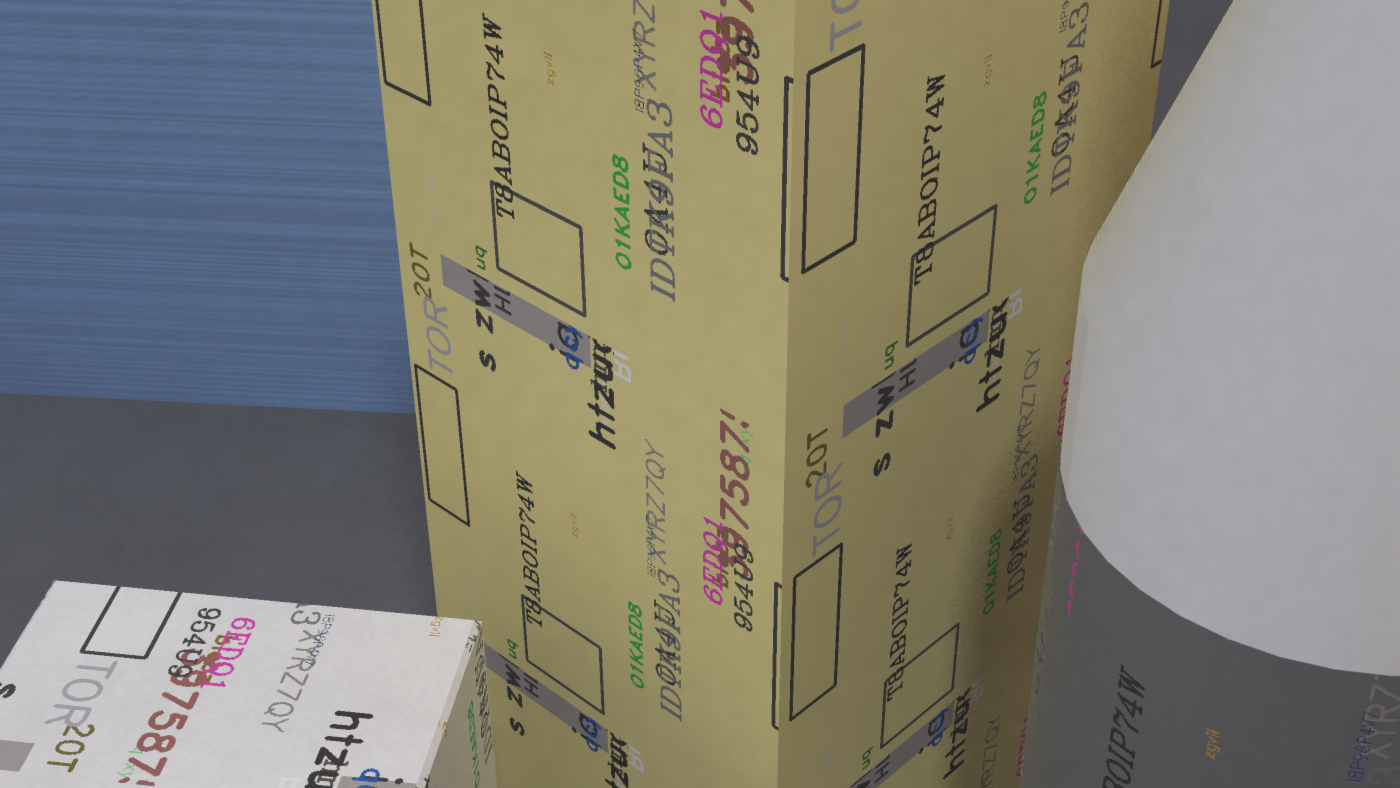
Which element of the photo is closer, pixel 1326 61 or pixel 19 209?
pixel 1326 61

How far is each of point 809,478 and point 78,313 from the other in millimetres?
233

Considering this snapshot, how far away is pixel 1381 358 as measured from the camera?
7.17 inches

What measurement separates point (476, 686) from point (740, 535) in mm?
46

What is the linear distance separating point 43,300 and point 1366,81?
0.310m

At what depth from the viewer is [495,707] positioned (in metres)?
0.309

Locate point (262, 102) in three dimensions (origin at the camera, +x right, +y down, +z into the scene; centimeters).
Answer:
(-8.3, -5.5, 38.9)

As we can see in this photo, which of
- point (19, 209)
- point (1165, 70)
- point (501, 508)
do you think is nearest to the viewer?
point (501, 508)

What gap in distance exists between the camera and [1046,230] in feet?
0.839

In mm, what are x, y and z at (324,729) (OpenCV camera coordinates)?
(-46, 41, 250)

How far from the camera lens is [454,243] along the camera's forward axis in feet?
0.857

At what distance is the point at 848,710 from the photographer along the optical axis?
0.883 ft

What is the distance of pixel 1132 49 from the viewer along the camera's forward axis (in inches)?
9.97

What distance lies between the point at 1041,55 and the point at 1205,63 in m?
0.043

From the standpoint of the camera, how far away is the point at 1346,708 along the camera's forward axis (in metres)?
0.201

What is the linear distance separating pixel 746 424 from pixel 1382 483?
0.075m

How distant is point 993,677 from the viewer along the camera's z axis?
299mm

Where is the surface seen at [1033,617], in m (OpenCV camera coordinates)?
(0.049, 0.033, 0.301)

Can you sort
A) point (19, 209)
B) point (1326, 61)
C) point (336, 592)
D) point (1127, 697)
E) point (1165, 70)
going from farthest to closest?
point (1165, 70), point (19, 209), point (336, 592), point (1127, 697), point (1326, 61)

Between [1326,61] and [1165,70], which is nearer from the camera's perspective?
[1326,61]

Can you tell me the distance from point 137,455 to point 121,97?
0.243 ft

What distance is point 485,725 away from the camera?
275 mm

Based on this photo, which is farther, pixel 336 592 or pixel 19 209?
pixel 19 209
